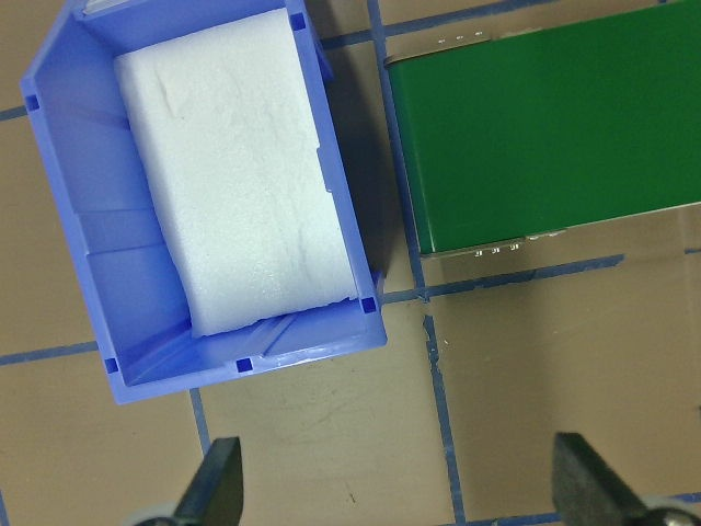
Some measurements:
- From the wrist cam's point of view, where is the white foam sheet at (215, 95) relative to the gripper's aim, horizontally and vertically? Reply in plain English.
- Needs 13.4 cm left and 17.1 cm up to point at the white foam sheet.
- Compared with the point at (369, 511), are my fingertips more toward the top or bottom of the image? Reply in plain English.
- The fingertips are closer to the top edge than the point at (369, 511).
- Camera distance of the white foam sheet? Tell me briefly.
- Roughly 43.9 cm.
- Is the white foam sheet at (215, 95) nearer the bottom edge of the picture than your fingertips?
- No.
